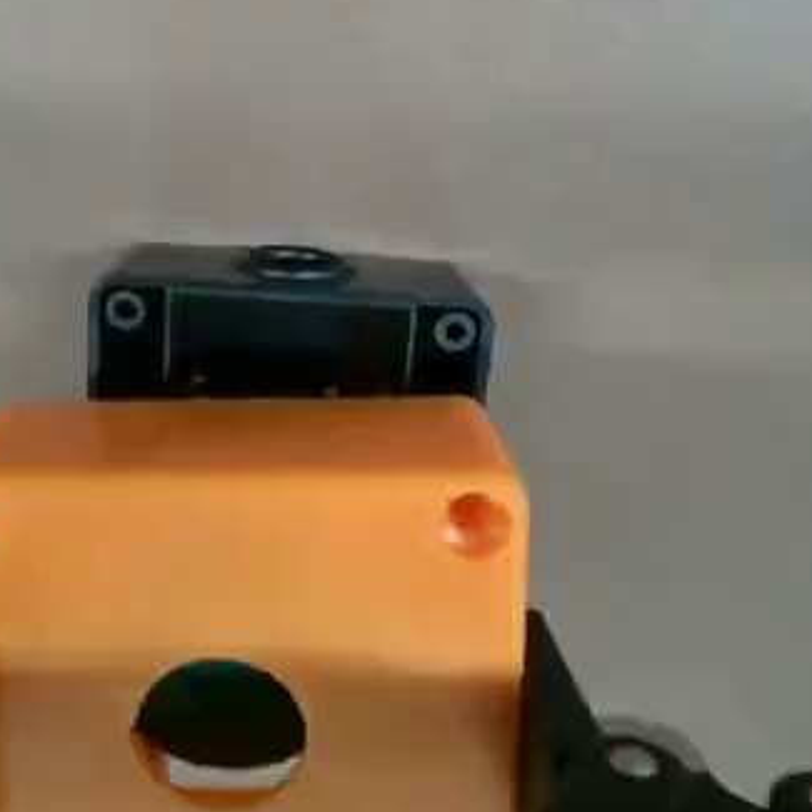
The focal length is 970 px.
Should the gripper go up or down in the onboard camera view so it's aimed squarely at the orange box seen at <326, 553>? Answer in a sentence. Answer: As shown by the wrist cam, the gripper reaches the orange box seen at <326, 553> in aim by moving up.
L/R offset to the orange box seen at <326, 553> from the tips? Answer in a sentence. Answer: The left/right displacement of the orange box seen at <326, 553> relative to the tool tip is 0.5 in right.
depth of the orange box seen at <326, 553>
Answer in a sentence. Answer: The depth of the orange box seen at <326, 553> is 4.6 in.
